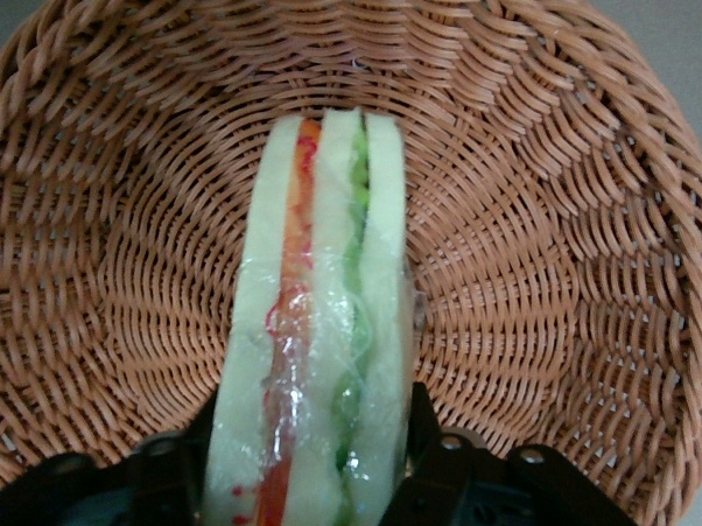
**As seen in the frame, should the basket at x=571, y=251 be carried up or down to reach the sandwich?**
down

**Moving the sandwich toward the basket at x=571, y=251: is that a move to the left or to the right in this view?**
right

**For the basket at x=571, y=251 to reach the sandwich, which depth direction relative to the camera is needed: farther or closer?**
closer

